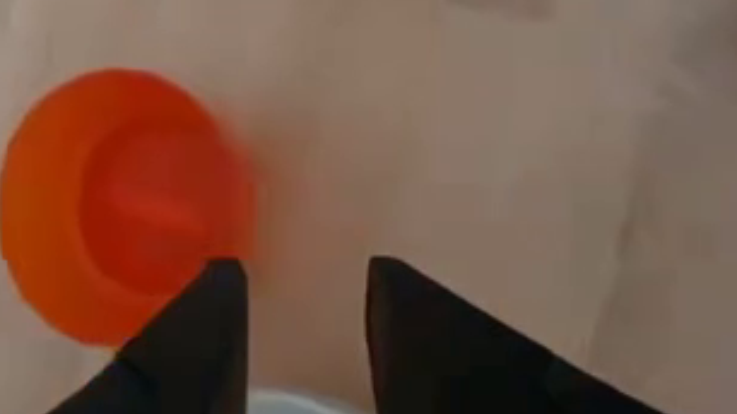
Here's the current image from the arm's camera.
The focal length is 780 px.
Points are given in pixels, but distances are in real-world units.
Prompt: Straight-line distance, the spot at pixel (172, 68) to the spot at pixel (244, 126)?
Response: 46 millimetres

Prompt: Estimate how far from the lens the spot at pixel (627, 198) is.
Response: 322 millimetres

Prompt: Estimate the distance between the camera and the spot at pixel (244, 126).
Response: 352 millimetres

